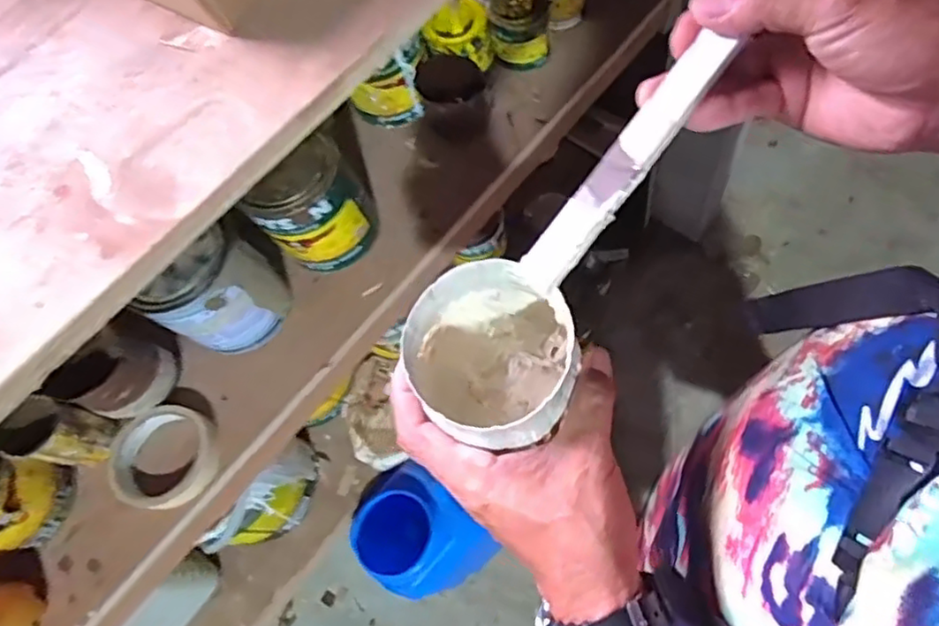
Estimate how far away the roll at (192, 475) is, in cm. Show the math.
Edges: (107, 460), (219, 460)
Real span ≈ 10.6 cm
Span in the image = 219 − 107 = 112 px
Focal length ≈ 640 px
Depth = focal length × real span ÷ span in the image = 640 × 10.6 ÷ 112 = 60.6 cm
